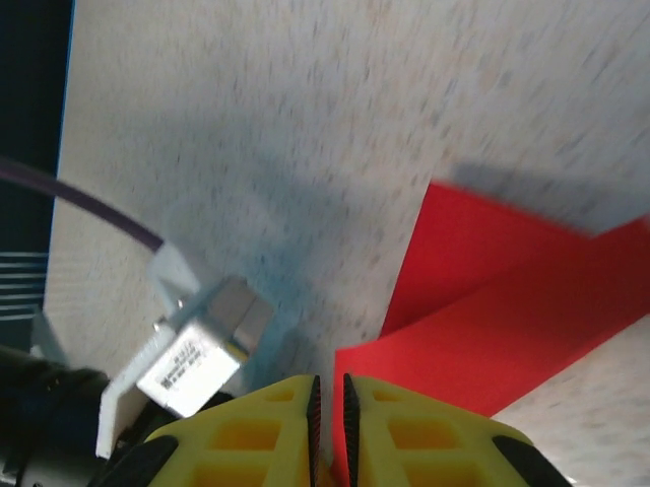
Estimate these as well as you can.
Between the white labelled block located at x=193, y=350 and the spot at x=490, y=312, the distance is 3.8in.
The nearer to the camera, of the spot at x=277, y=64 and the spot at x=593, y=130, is the spot at x=593, y=130.
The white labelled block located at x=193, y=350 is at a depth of 5.2in.
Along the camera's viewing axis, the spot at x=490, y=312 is 5.0in out.
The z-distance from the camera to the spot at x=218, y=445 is 2.7in.
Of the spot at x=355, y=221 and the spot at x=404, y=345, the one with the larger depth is the spot at x=355, y=221.
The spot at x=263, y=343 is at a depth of 9.1in.
